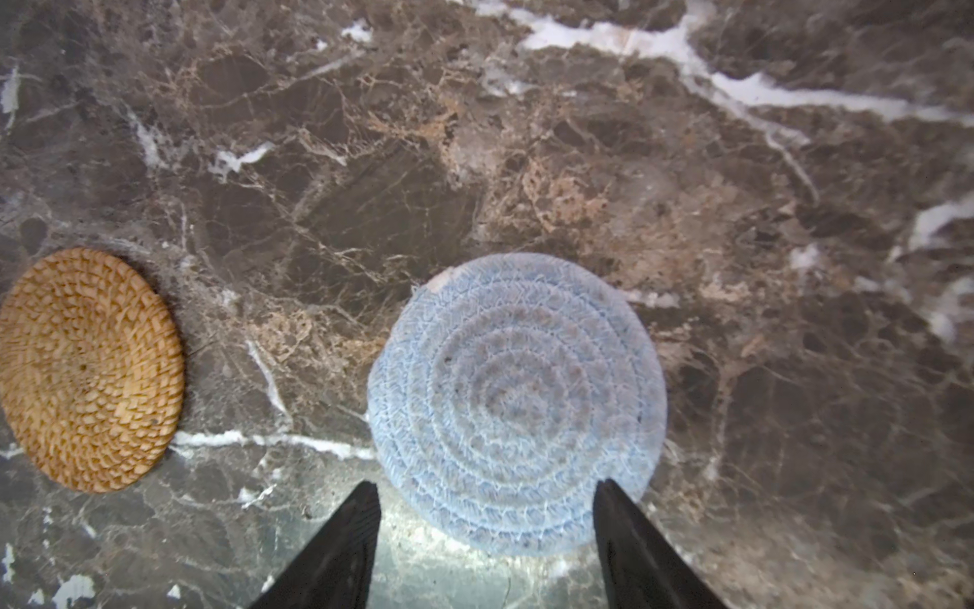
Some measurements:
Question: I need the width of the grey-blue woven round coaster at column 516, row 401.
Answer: That'd be about 0.105 meters.

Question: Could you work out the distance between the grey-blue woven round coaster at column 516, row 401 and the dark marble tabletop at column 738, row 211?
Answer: Close to 0.097 meters.

